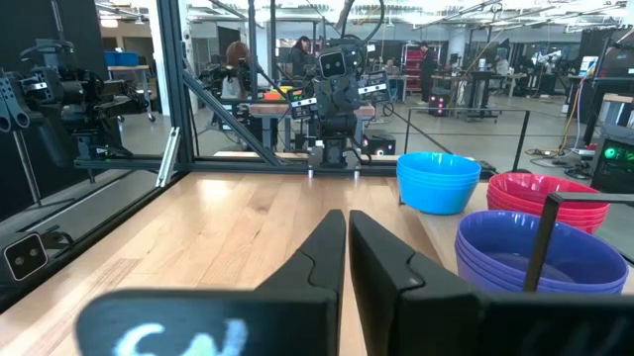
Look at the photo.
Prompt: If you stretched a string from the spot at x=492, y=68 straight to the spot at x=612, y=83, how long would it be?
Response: Best guess: 1475mm.

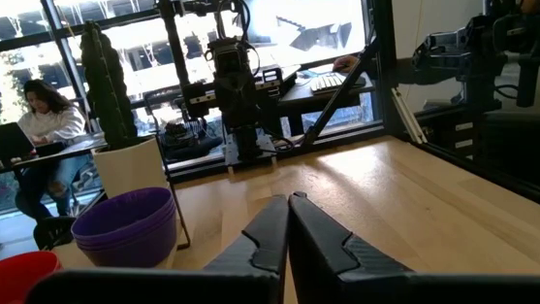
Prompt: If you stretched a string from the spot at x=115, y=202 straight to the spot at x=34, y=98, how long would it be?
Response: Best guess: 2426mm.

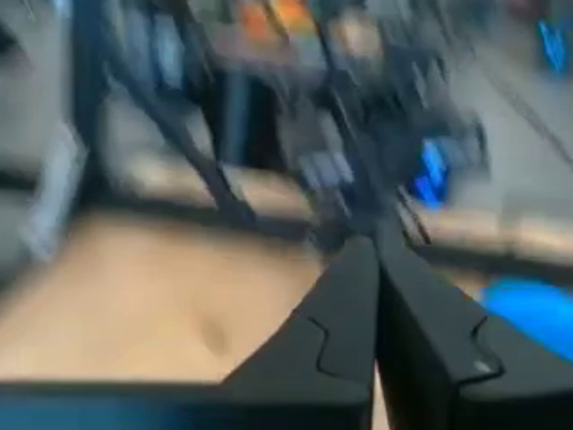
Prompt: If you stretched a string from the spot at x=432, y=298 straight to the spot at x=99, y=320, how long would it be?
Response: Best guess: 611mm.

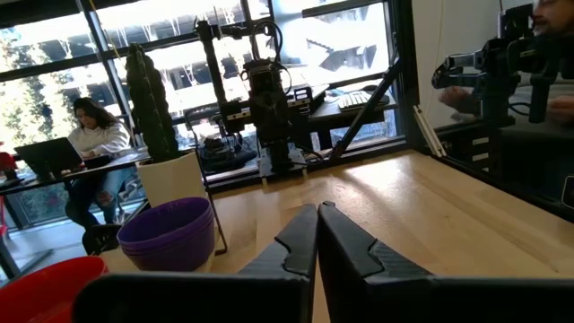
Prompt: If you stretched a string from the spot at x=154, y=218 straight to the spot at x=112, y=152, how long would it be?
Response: Best guess: 2010mm.

